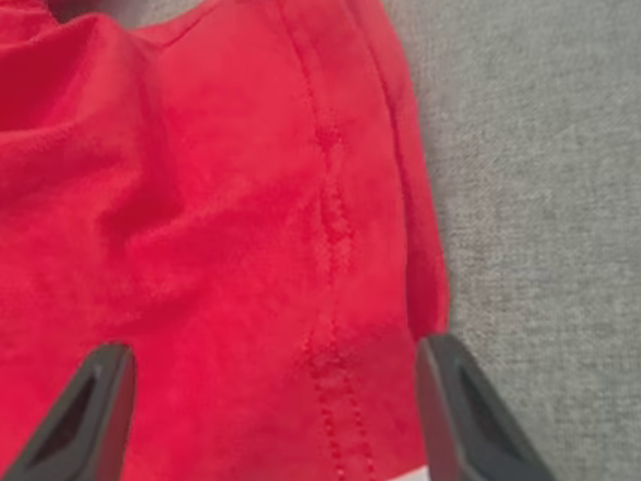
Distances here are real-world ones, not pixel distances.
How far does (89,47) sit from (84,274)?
2.59 inches

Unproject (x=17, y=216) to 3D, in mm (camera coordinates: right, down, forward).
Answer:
(-67, -5, 159)

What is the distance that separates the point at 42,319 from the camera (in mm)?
151

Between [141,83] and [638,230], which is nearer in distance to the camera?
[638,230]

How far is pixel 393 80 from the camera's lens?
161 mm

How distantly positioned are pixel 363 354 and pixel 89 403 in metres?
0.053

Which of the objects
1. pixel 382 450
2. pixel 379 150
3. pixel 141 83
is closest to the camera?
pixel 382 450

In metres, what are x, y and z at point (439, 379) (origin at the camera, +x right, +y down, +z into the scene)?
(0.015, 0.018, 0.096)

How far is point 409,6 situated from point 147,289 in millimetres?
89

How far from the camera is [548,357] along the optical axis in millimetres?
118

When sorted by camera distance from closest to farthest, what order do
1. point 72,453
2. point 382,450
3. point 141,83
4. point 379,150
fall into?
point 72,453, point 382,450, point 379,150, point 141,83

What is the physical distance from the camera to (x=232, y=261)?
0.494 ft

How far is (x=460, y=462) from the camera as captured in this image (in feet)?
0.272

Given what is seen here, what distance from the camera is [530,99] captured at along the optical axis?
0.147 m

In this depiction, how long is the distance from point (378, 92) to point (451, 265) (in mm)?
44

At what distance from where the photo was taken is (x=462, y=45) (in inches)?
6.43

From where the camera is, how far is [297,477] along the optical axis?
0.124 metres

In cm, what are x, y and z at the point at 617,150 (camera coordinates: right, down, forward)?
(5.1, -1.5, 13.4)

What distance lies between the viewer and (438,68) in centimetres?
16.1

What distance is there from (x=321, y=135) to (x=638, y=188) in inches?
2.46

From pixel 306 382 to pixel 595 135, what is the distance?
0.223 feet

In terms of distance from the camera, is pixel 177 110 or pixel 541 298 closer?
pixel 541 298

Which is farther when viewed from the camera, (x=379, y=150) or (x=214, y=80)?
(x=214, y=80)
